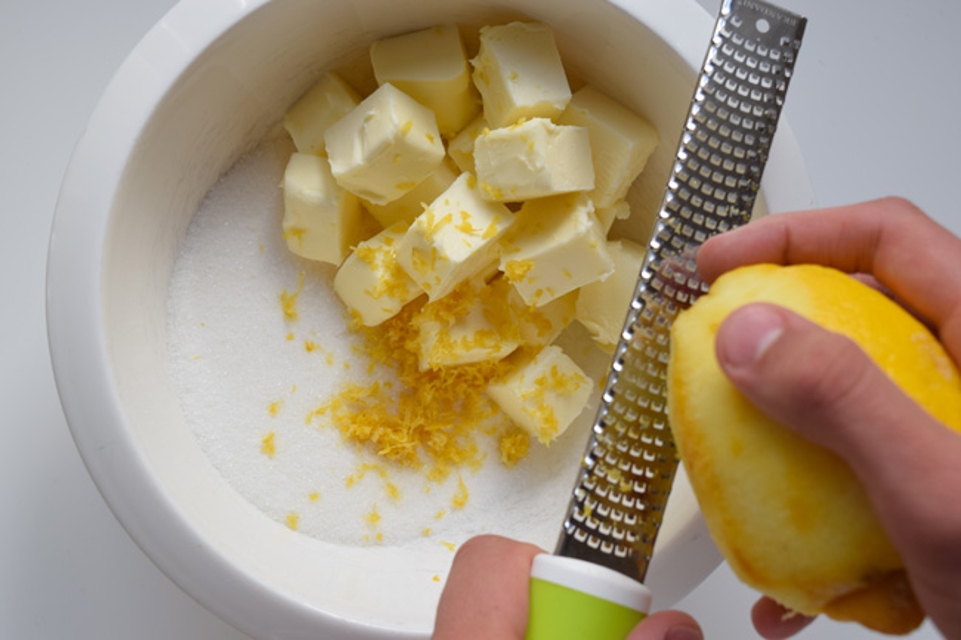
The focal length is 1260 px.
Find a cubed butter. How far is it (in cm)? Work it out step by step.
Position in the image: (453, 238)
Opposite edges: (416, 281), (487, 200)
Apparent span = √((487 - 416)² + (281 - 200)²) = 108 px
True span ≈ 2.5 cm
Distance = focal length × true span / apparent span = 1260 × 2.5 / 108 = 29.2 cm
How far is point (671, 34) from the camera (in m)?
0.275
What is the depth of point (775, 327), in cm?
18.9
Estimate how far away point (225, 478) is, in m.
0.292
